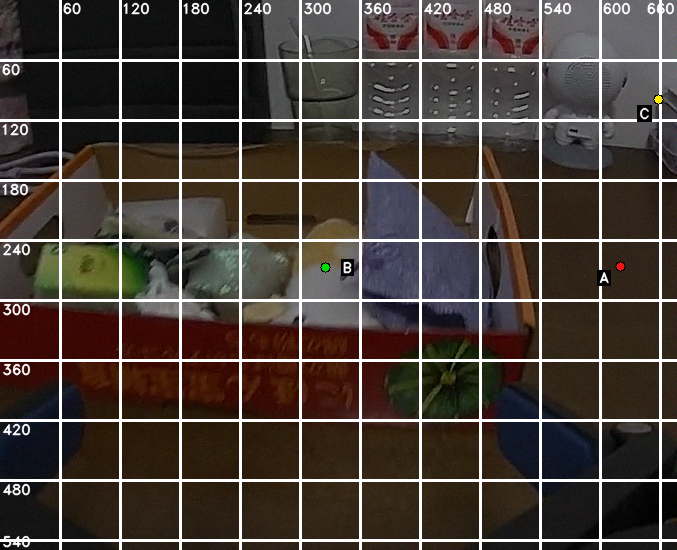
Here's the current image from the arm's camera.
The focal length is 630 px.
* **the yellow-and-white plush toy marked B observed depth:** 36.9cm.
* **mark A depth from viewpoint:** 46.5cm.
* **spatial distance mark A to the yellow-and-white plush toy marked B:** 24.9cm.
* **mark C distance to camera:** 64.1cm.
